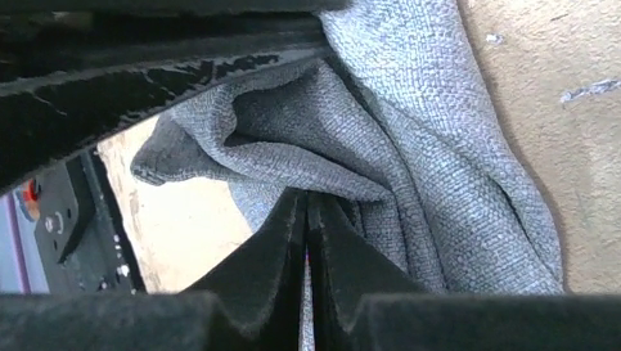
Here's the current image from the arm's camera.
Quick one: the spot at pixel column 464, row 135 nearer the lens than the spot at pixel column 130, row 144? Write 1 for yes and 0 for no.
1

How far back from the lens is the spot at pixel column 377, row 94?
12.0 cm

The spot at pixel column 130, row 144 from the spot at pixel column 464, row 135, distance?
19.6 cm

